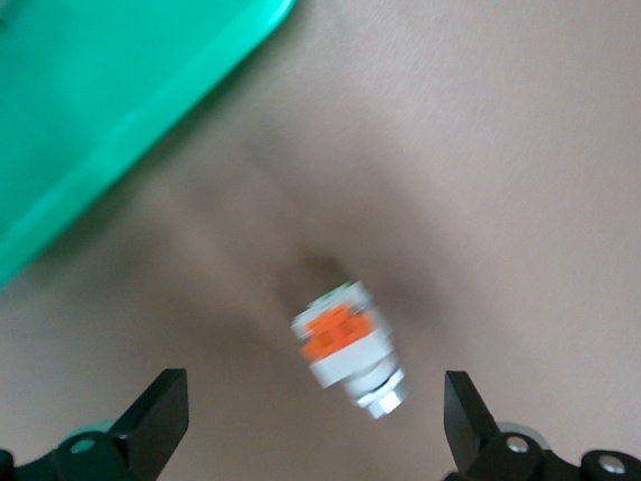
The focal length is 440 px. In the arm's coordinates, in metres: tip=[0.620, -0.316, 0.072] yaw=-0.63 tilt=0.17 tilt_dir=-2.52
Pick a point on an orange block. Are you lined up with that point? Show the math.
Orange block: at (347, 347)
Going straight down, the gripper lands at: (329, 317)
Error right in the image ≈ 0.009 m
Error up in the image ≈ -0.016 m
Image right, in the arm's axes = (cos(yaw), sin(yaw)) = (cos(-0.63), sin(-0.63)) = (0.808, -0.589)
Image up, in the arm's axes = (-sin(yaw), cos(yaw)) = (0.589, 0.808)
Move = error right · image right + error up · image up = 0.009 · (0.808, -0.589) + (-0.016) · (0.589, 0.808) = (-0.002, -0.018) m
Target = tip + move = (0.620, -0.316) + (-0.002, -0.018) = (0.618, -0.334) m
Length of the move = √((-0.002)² + (-0.018)²) = 0.018 m
Lined up (within 0.02 m)? 0.018 < 0.02, so yes
